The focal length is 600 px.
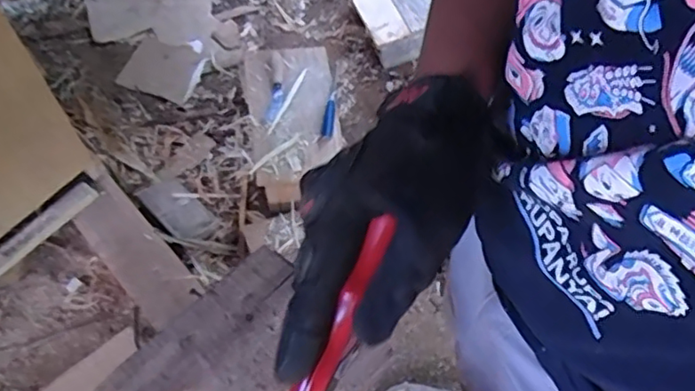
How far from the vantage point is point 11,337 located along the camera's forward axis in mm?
1209

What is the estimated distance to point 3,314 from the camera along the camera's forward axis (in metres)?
1.232

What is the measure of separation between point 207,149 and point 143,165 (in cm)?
15.0

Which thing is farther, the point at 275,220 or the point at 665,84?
the point at 275,220

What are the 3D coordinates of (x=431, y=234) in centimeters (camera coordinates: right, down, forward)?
(4.4, 2.0, 31.3)

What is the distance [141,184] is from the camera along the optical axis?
4.481 ft

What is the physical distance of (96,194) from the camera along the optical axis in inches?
50.68

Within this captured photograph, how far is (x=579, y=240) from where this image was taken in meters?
0.312

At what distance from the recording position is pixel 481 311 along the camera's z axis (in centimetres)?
56.0

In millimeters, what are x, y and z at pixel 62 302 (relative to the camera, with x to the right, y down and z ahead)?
(-586, 220, 1233)

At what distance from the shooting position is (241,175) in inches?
54.56

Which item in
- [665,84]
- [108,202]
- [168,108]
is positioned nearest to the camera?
[665,84]

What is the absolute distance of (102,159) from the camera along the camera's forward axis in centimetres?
137.0

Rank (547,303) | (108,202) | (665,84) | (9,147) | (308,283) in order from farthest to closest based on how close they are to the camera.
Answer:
(108,202) > (9,147) > (547,303) > (308,283) > (665,84)

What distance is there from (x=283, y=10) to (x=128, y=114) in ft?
1.656

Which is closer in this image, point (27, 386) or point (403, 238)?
point (403, 238)

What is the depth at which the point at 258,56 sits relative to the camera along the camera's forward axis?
1391mm

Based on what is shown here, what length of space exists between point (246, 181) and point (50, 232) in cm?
42.3

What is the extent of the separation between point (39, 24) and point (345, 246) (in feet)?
5.355

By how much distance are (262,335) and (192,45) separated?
1.235 meters

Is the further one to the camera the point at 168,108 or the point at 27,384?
the point at 168,108

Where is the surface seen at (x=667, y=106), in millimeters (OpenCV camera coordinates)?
(126, -35, 236)
